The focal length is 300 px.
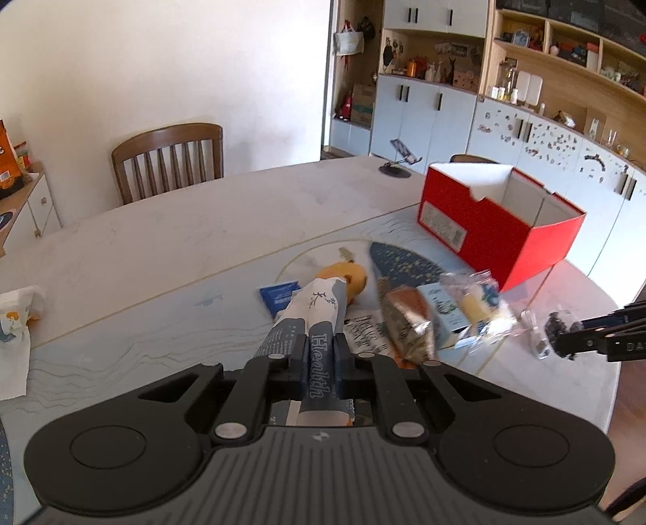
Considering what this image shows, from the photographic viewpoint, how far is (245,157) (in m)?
1.214

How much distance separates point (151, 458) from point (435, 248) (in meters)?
0.463

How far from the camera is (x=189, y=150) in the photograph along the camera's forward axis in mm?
1084

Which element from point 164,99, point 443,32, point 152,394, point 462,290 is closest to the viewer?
point 152,394

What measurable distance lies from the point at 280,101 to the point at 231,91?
0.213 meters

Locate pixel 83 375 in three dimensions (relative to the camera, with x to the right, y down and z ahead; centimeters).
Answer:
(-25.0, 11.2, 23.3)

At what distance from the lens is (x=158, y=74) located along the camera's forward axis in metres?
0.840

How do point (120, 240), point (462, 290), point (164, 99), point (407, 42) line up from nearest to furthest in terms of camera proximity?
point (462, 290) < point (120, 240) < point (164, 99) < point (407, 42)

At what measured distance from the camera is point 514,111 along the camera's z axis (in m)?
1.624

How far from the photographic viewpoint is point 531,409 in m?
0.056

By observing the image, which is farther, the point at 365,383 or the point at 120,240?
the point at 120,240

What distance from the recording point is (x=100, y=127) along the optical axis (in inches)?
31.95

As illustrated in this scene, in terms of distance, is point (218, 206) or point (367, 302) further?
point (218, 206)

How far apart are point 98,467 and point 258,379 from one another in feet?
0.167

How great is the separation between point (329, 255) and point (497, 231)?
9.50 inches

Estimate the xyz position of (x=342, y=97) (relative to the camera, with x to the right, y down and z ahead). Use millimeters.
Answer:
(232, -1811, 2824)

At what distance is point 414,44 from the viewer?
215.9cm

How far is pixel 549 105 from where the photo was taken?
1.416 metres

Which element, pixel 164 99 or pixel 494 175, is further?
pixel 164 99

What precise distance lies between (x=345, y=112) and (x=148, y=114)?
2.433 metres

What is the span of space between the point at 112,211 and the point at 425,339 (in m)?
0.587

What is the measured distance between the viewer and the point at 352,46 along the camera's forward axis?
2275mm

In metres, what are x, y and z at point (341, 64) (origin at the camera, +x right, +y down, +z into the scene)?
(0.211, -2.034, 2.514)
